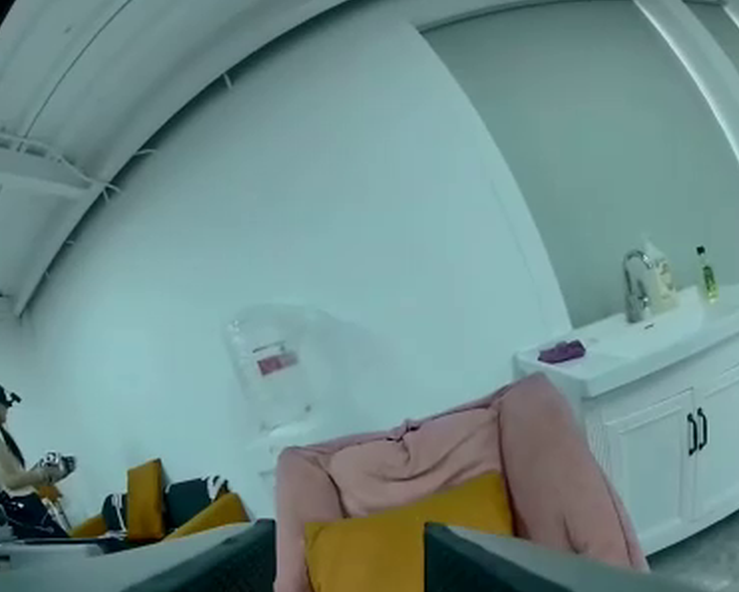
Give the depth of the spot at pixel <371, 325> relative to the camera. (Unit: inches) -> Around 49.7 inches.
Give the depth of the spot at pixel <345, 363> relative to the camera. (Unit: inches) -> Around 49.9 inches.
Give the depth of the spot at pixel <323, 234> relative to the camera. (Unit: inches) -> Around 53.1 inches.
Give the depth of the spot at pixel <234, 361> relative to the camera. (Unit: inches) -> Around 40.7 inches.
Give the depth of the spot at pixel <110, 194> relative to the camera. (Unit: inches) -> Around 69.9 inches.
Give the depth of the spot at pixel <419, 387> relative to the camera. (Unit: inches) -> Around 46.8 inches.
